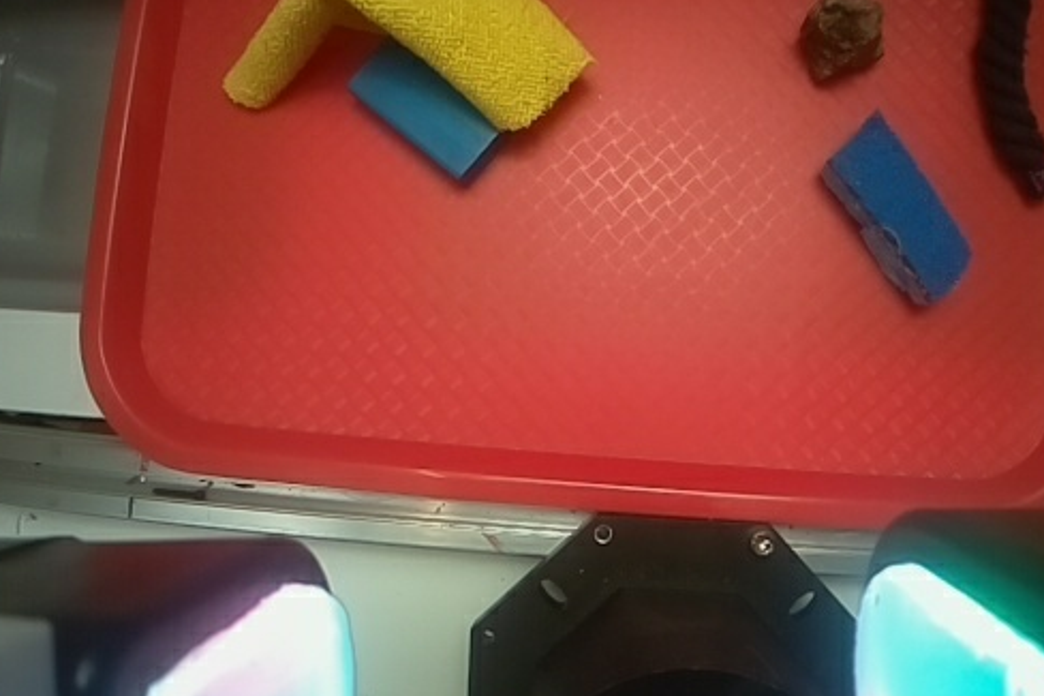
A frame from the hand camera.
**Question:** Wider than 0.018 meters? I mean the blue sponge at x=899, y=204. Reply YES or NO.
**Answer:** YES

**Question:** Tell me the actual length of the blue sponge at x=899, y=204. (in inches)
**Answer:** 2.8 inches

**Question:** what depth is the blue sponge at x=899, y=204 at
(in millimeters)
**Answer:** 266 millimeters

